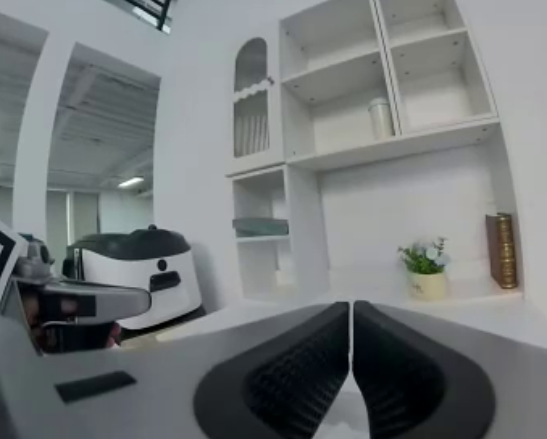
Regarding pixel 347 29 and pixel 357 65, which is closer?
pixel 357 65

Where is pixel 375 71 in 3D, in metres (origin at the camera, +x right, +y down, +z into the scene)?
(0.339, -0.536, 0.726)

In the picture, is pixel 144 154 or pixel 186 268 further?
pixel 144 154

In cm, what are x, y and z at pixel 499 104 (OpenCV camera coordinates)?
(58.7, -30.7, 41.8)

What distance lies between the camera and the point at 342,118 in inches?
36.78

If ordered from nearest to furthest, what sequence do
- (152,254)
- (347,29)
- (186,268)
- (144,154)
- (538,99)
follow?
1. (538,99)
2. (347,29)
3. (152,254)
4. (186,268)
5. (144,154)

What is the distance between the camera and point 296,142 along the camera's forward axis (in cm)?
89.0

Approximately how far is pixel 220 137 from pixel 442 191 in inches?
46.16

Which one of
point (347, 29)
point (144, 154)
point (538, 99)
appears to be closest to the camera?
point (538, 99)

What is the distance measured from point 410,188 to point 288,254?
2.013 ft

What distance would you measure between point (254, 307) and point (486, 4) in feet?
5.005

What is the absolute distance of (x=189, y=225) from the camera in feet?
5.190

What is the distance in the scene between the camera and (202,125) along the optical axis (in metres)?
1.484

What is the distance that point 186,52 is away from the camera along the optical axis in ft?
5.568

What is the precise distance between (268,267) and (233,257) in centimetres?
29.1

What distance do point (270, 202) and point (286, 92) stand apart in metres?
0.504

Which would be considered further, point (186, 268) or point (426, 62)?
point (186, 268)

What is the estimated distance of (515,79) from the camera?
487 millimetres

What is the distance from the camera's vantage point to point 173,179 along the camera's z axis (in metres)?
1.702

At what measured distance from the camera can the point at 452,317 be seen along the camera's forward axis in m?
0.490

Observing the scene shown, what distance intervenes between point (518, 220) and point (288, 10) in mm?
1464

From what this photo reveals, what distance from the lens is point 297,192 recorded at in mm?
870

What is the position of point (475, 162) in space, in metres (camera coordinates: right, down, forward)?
(0.685, -0.188, 0.632)
